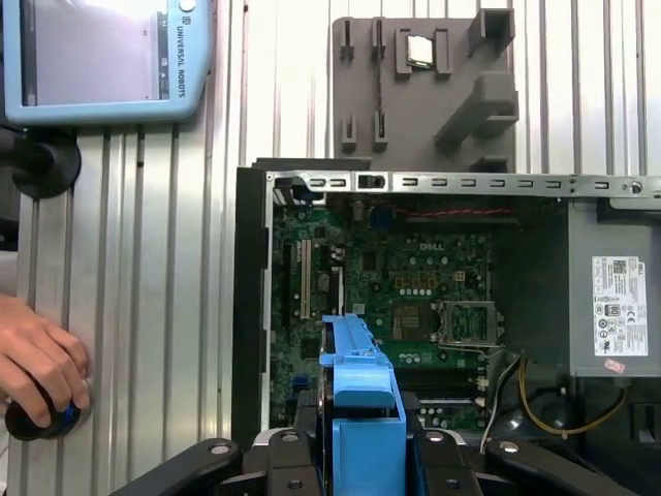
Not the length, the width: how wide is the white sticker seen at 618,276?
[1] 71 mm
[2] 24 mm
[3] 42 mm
[3]
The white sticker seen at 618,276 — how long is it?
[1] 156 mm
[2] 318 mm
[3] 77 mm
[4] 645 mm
[3]
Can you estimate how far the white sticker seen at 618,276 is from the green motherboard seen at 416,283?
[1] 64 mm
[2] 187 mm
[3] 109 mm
[2]
